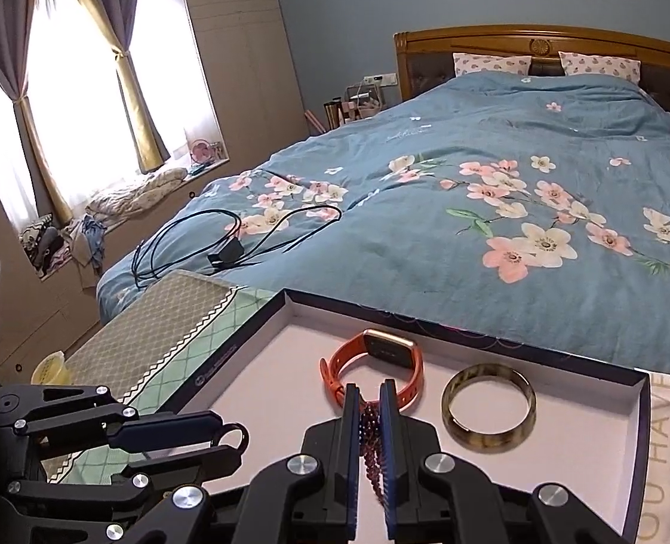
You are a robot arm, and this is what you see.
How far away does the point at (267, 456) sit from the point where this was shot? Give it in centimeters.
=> 22.0 cm
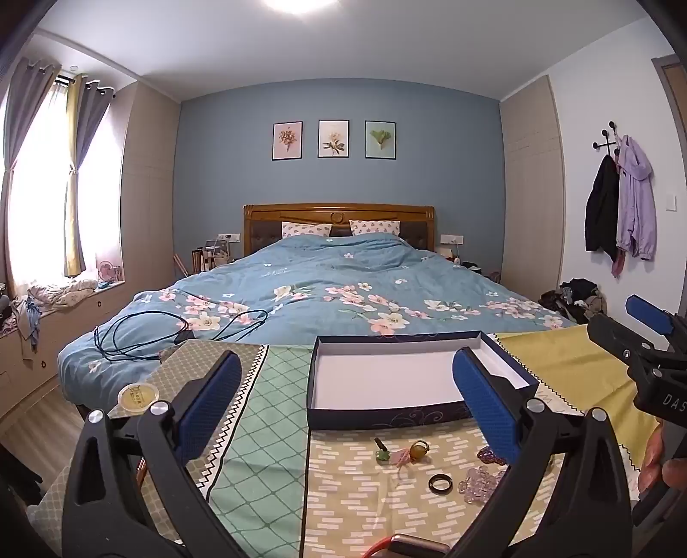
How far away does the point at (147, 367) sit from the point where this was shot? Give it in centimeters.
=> 48.6 cm
